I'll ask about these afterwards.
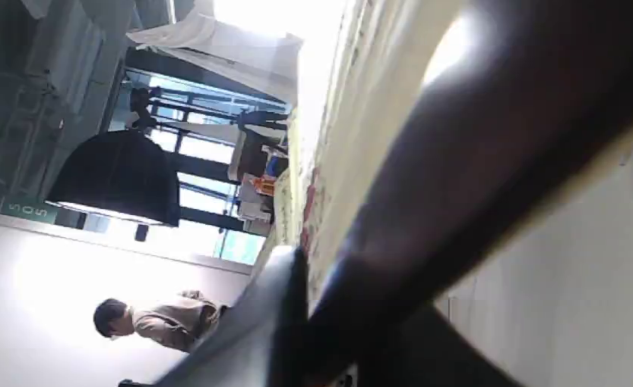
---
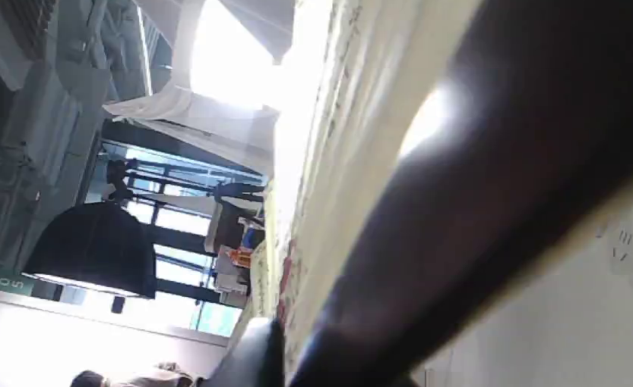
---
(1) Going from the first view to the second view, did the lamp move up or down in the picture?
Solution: Down
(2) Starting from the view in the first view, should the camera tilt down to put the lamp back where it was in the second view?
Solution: No
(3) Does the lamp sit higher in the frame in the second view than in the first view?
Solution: No
